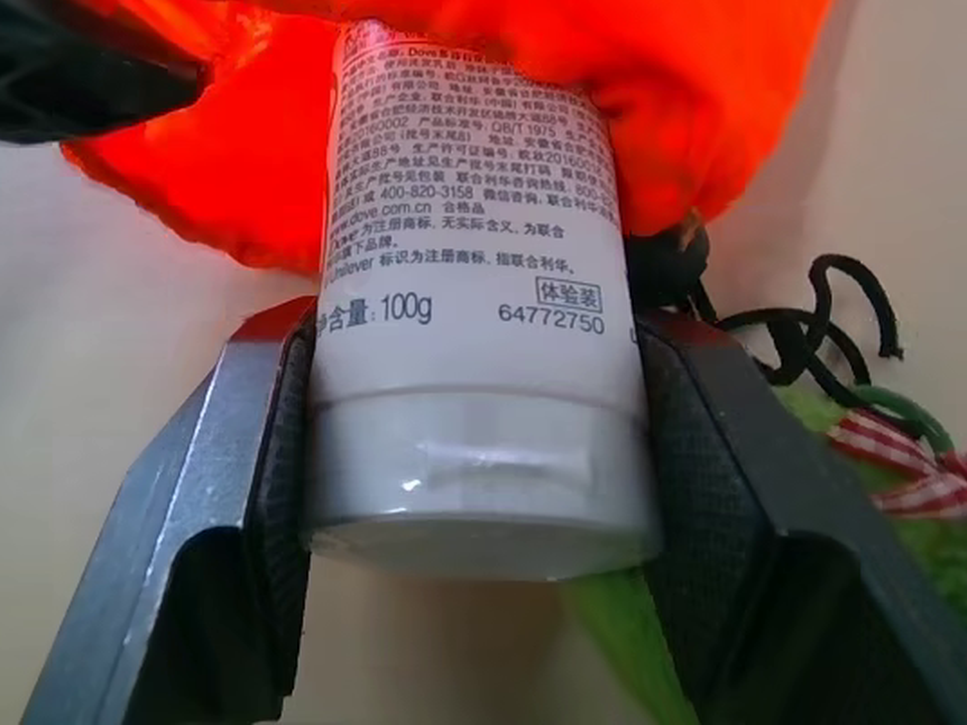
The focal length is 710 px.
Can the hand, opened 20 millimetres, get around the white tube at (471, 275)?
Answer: no
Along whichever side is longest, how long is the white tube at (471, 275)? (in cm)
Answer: 6.3 centimetres
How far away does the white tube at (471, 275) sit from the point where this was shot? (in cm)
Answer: 7.6 centimetres
